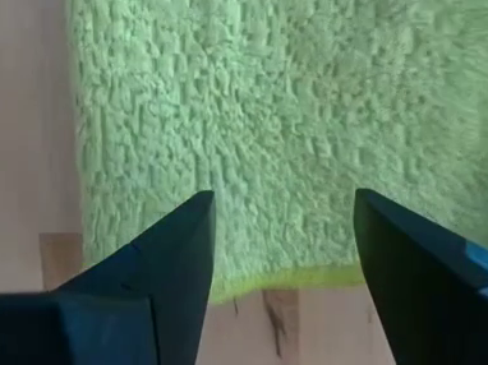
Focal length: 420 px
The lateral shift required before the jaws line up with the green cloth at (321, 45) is 1.3 centimeters right.
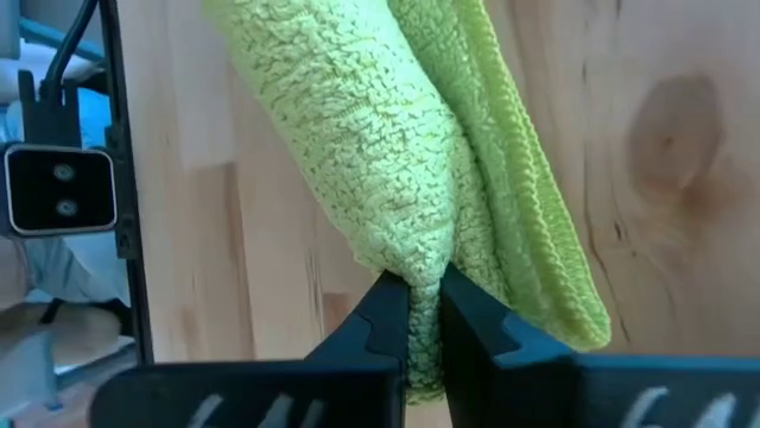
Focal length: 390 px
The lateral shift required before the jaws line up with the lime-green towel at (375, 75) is 1.2 centimeters left.
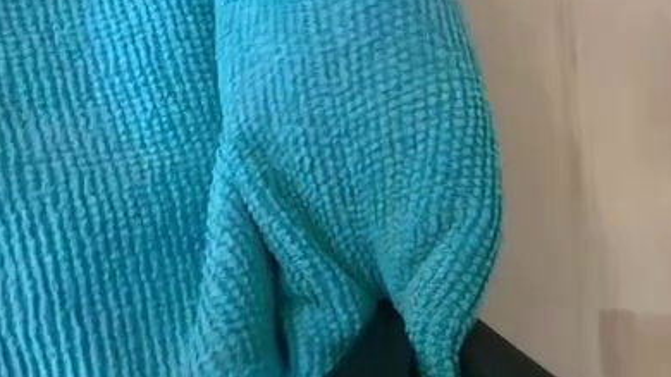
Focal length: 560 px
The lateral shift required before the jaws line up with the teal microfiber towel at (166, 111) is 5.2 centimeters left.
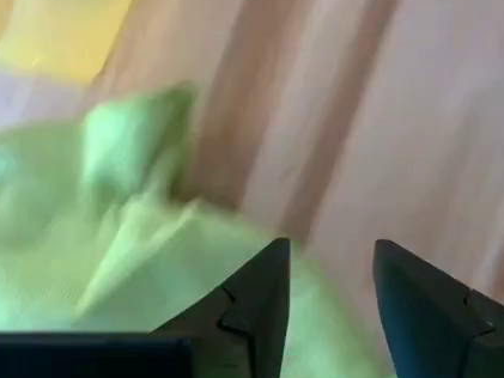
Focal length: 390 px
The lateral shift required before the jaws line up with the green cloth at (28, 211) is 17.3 centimeters left.
